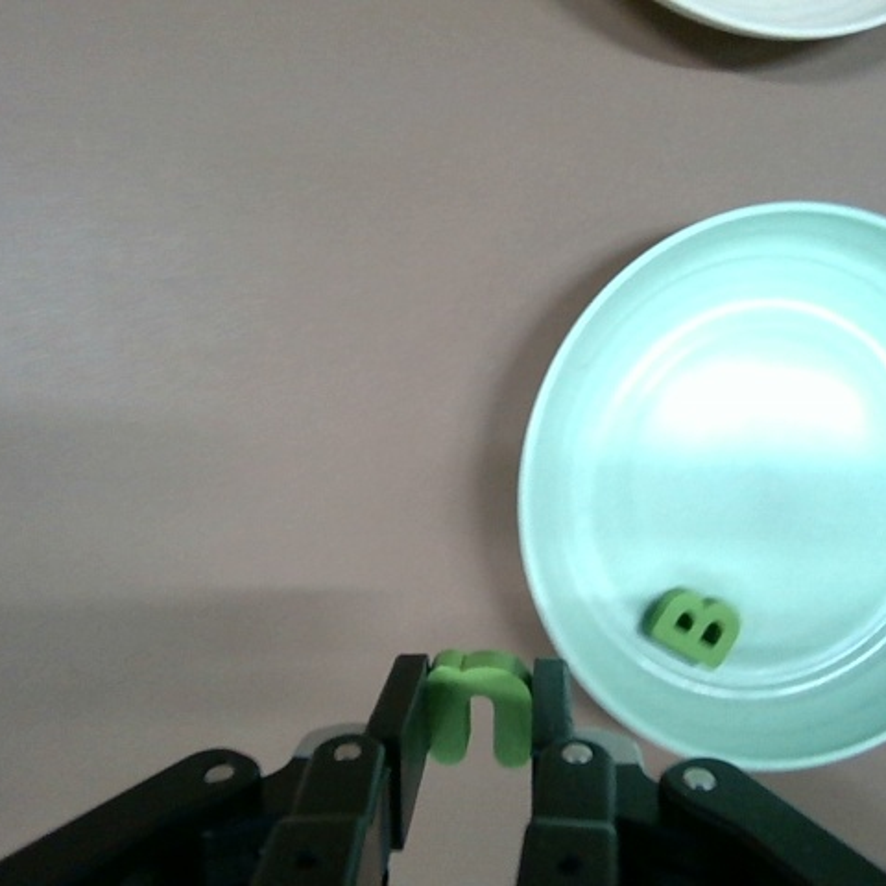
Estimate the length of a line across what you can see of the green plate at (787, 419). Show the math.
True span: about 19.7 cm
Edges: (782, 203), (782, 768)
Apparent span = 768 - 203 = 565 px
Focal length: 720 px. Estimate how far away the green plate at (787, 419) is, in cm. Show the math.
Depth = focal length * true span / apparent span = 720 * 19.7 / 565 = 25.1 cm
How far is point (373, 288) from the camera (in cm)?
24.6
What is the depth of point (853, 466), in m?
0.28
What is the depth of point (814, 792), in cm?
28.9
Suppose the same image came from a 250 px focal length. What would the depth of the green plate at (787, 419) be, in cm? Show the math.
Depth = focal length * true span / apparent span = 250 * 19.7 / 565 = 8.7 cm
